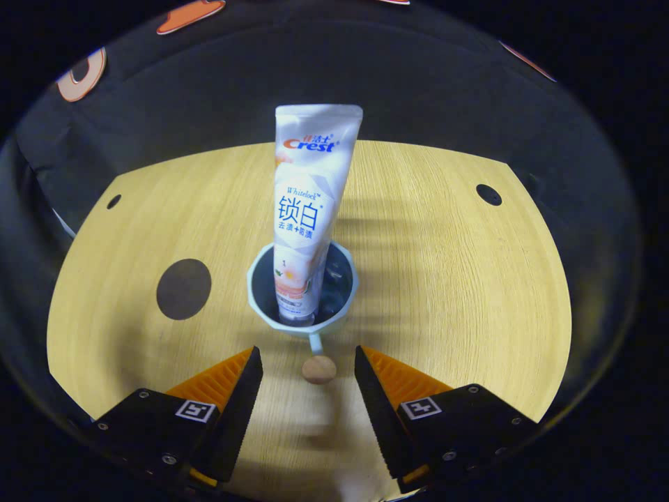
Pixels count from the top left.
Query: For this photo, is point (272,306) or the coaster seen at (182,288) closer to the camera? Tell me briefly.
Result: The nearer one is point (272,306).
Query: Tell me how far into the scene the toothpaste seen at (308,209) sits, measured from the camera. Report lengths in mm. Tell me briefly.
Result: Approximately 102 mm.
Query: How far back from the lens is the worktop seen at (447,279) (mm)? Tell me briefly.
Result: Estimated at 237 mm.
Query: Distance between point (272,306) and the toothpaste seen at (308,209) please
Report lengths in mm. Tell me briefly.
Result: Somewhere around 100 mm.
Query: Please estimate how far the worktop seen at (447,279) lies from point (183,291). Report lengths in mm. Tell me briefly.
Result: That's roughly 322 mm.
Query: Distance from camera: which is greater, point (255,408) or point (306,226)? Tell me briefly.
Result: Probably point (255,408).
